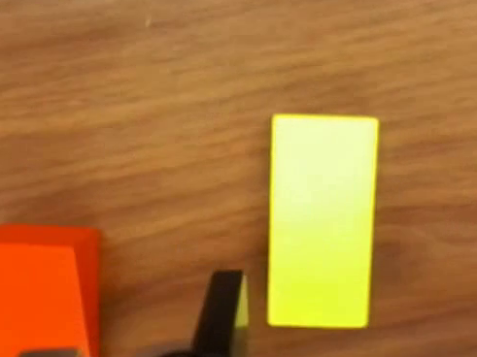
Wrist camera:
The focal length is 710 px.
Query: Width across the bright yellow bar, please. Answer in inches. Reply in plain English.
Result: About 1.1 inches across.
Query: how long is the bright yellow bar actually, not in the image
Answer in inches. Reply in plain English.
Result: My estimate is 2.3 inches.
